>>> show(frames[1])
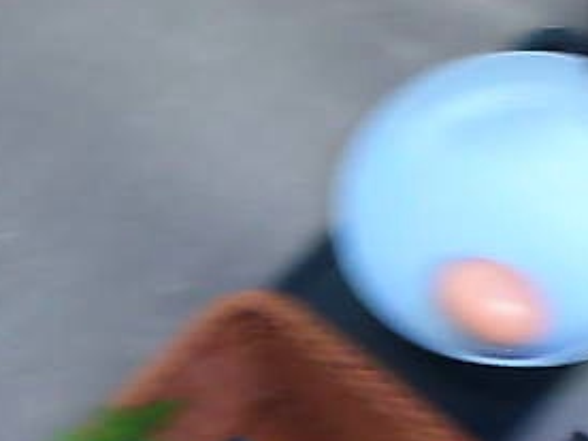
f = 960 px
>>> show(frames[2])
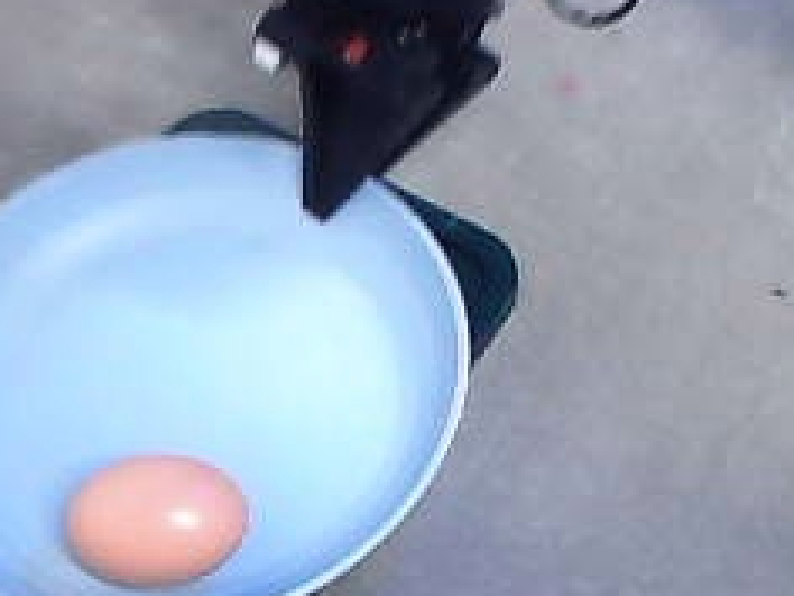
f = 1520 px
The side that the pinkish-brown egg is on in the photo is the left.
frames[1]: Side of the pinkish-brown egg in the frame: right.
